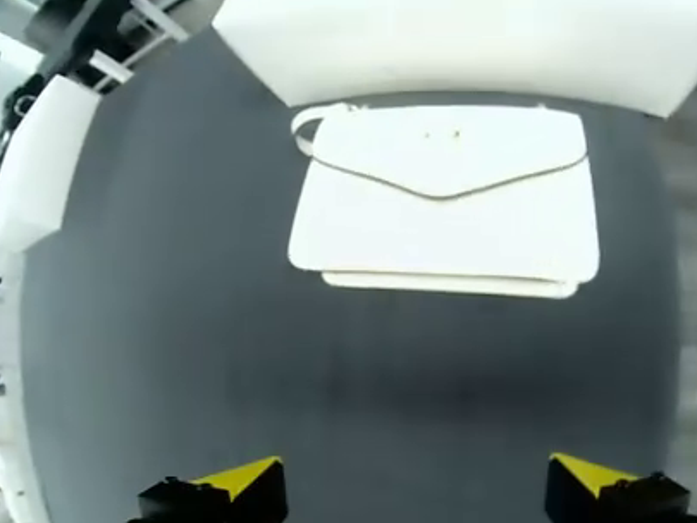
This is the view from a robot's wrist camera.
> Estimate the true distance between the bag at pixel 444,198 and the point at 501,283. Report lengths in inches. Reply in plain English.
The estimated distance from the point at 501,283 to the bag at pixel 444,198 is 3.2 in.
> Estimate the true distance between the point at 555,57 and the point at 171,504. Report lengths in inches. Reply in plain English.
The estimated distance from the point at 171,504 to the point at 555,57 is 13.4 in.
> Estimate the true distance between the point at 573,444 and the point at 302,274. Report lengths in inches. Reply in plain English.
The estimated distance from the point at 302,274 to the point at 573,444 is 10.3 in.
